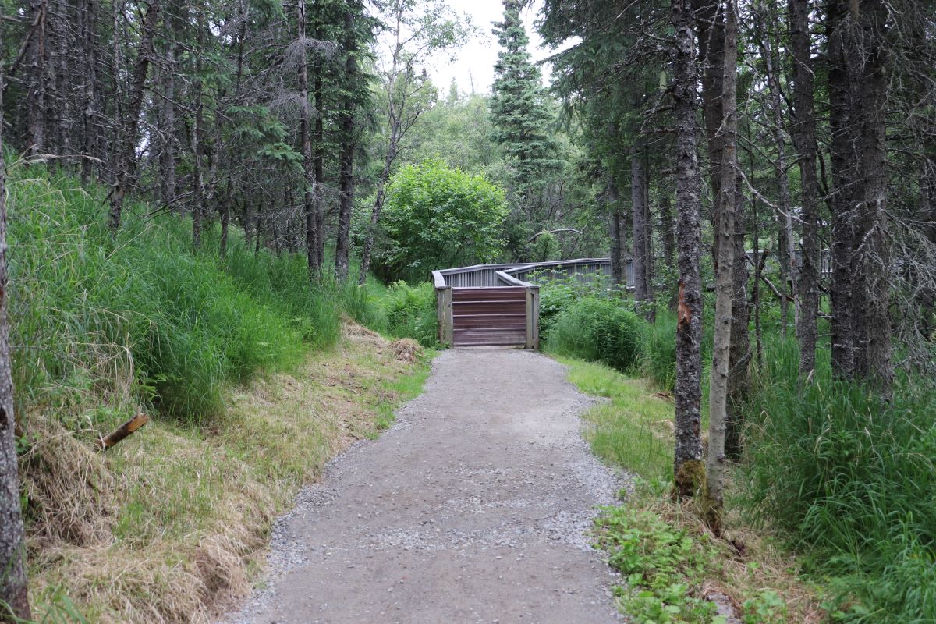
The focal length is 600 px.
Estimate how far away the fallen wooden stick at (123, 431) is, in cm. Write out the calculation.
Edge pixels: (100, 447), (147, 414)
True size ≈ 36.2 cm
Size in the image = sqrt((147 - 100)^2 + (447 - 414)^2) = 57 px
Depth = focal length * true size / size in the image = 600 * 36.2 / 57 = 381.1 cm
